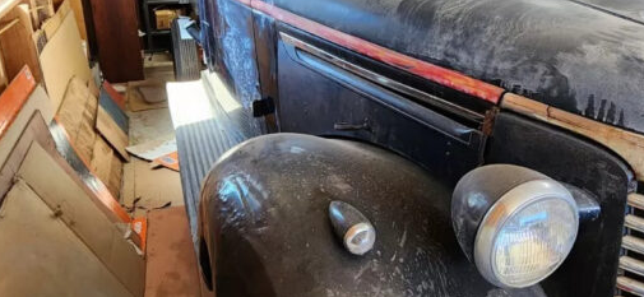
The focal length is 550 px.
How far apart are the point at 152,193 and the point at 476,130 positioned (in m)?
2.60

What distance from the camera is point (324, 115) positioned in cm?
192

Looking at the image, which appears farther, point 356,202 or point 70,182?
point 70,182

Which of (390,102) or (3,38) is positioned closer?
(390,102)

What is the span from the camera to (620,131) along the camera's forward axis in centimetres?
104

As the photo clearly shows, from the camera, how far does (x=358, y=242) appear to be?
1.10 metres

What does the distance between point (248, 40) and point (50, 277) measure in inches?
46.4

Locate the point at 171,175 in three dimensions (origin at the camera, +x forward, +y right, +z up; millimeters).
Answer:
(3684, -961, -162)

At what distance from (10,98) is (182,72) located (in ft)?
8.95

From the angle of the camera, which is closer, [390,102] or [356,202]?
[356,202]

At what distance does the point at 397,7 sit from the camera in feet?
5.01

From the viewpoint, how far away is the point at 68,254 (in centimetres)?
208

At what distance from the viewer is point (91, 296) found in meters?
1.99

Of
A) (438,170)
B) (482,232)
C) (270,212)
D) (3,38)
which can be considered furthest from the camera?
(3,38)

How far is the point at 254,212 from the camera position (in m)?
1.24

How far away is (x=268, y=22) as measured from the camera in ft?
7.08

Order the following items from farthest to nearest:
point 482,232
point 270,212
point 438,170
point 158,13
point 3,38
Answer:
point 158,13, point 3,38, point 438,170, point 270,212, point 482,232

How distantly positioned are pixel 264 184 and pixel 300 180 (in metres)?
0.08

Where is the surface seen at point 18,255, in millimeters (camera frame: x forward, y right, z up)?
(1937, -993, -345)

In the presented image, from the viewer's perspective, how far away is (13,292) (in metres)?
1.81

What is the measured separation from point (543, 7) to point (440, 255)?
0.68 meters

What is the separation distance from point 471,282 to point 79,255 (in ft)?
5.07

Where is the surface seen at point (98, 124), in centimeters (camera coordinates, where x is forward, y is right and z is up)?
(389, -151, 18)
